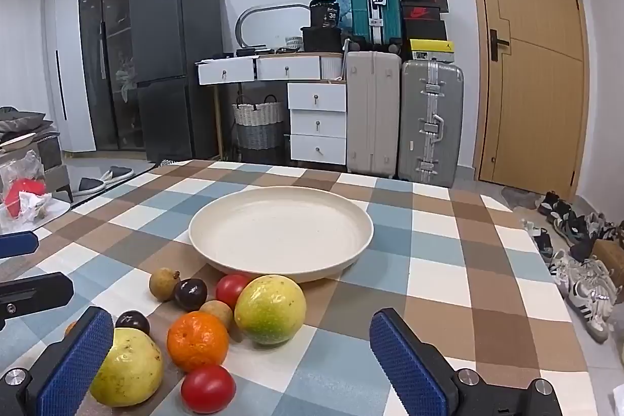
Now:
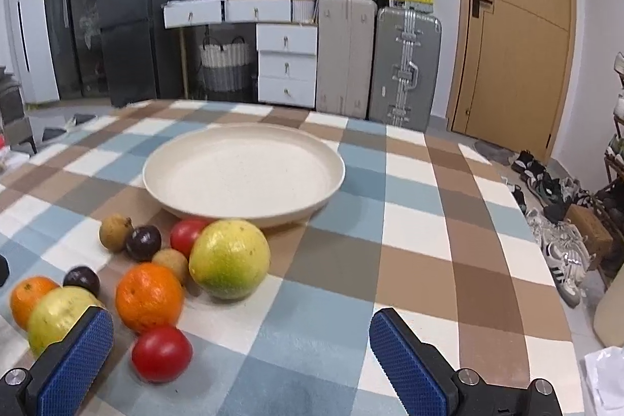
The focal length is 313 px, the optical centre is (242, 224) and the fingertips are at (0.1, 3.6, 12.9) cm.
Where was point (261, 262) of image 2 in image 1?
[298, 312]
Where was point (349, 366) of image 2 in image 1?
[374, 402]
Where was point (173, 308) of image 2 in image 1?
[219, 351]
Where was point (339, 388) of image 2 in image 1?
out of view
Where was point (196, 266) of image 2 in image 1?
[241, 315]
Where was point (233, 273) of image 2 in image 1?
[274, 321]
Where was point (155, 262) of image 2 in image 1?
[203, 311]
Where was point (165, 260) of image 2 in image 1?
[212, 310]
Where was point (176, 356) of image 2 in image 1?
[221, 391]
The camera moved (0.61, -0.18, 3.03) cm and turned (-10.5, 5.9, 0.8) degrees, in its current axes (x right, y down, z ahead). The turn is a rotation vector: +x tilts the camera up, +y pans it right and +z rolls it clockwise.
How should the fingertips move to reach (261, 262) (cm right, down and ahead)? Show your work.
In image 1: (298, 312)
Lens distortion: too large to triangulate
Depth ≈ 19.7 cm
Right of the camera = (x − centre x) × depth / focal length = (261 − 242) × 19.7 / 313 = 1.2 cm
Down from the camera = (y − centre y) × depth / focal length = (262 − 224) × 19.7 / 313 = 2.4 cm
Offset = (right, down, depth) − fingertips = (1.2, 2.4, 19.7) − (0.1, 3.6, 12.9) = (1.1, -1.2, 6.8) cm
Between the fingers? no
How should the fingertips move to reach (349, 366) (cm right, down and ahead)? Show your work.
In image 1: (374, 402)
Lens distortion: too large to triangulate
Depth ≈ 17.1 cm
Right of the camera ≈ 6.7 cm
Down from the camera ≈ 8.8 cm
Offset = (right, down, depth) − fingertips = (6.7, 8.8, 17.1) − (0.1, 3.6, 12.9) = (6.6, 5.2, 4.2) cm
Between the fingers? no
